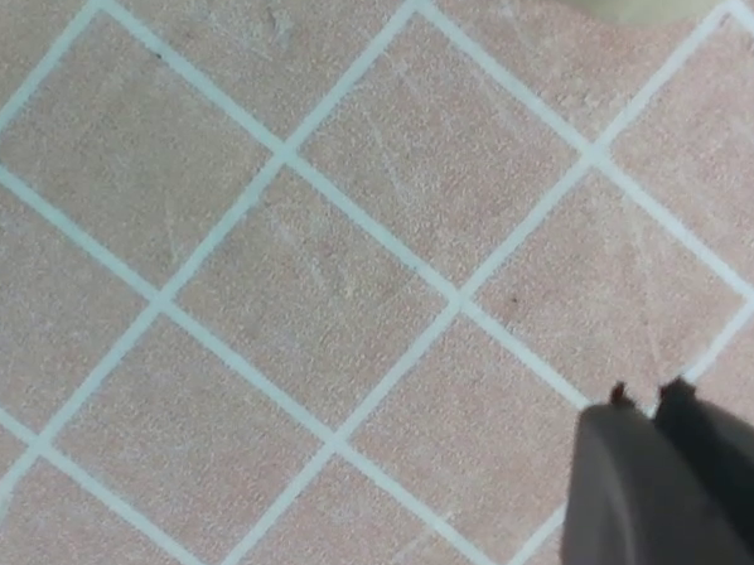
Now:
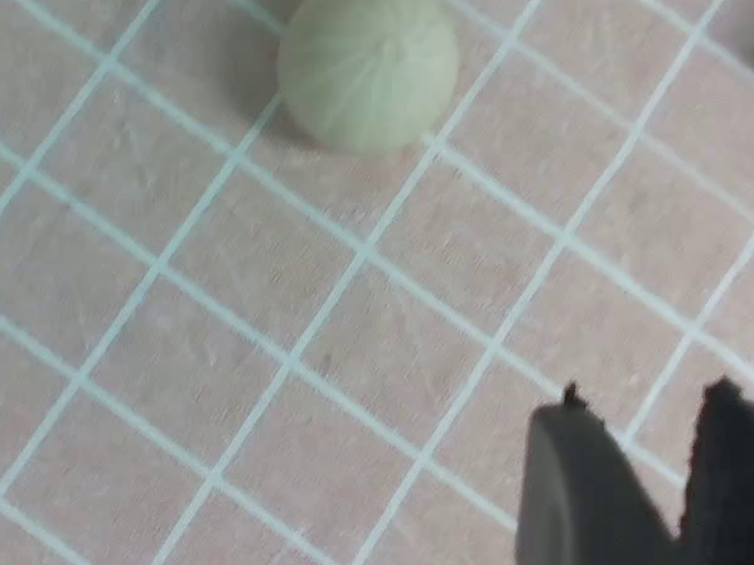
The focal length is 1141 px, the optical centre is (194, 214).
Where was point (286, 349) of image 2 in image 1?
[456, 284]
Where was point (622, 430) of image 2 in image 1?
out of view
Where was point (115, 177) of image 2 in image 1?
[233, 15]
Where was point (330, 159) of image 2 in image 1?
[560, 13]
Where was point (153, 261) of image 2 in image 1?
[277, 146]
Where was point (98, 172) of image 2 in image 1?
[209, 5]
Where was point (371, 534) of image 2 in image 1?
[533, 528]
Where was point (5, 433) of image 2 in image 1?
[54, 365]
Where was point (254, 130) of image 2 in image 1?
out of view
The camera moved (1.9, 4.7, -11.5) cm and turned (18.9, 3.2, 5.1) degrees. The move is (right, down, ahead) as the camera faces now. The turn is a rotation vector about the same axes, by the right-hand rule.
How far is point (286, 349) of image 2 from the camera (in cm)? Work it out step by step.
Same point in image 1: (456, 284)
Lens distortion: small
Corrected for the turn = (456, 284) rotated by (-18.9, -3.2, -5.1) degrees = (429, 657)
Shift in y = 657 − 349 = 308 px
Pixels from centre = 657 − 214 = 443 px
Depth = (focal length × move down − pixels from centre × move ahead) / shift = (1141 × 4.7 − 443 × (-11.5)) / 308 = (5362.7 − (-5094.5)) / 308 = 10457.2 / 308 = 34.0 cm
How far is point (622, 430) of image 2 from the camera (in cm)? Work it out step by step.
Same point in image 1: out of view, so can't triangulate
Estimated depth ≈ 34.8 cm
